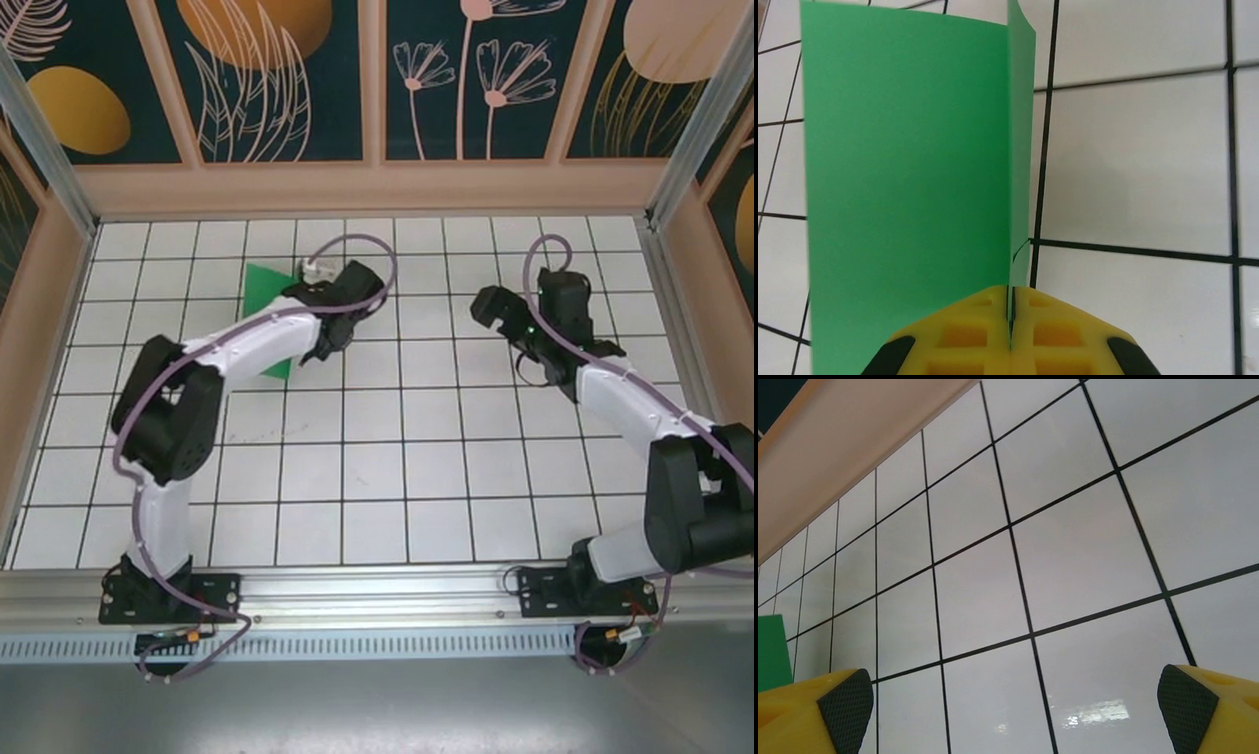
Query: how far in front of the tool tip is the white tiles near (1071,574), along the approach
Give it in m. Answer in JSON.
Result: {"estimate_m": 0.140}
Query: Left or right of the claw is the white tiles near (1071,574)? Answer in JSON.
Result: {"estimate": "right"}
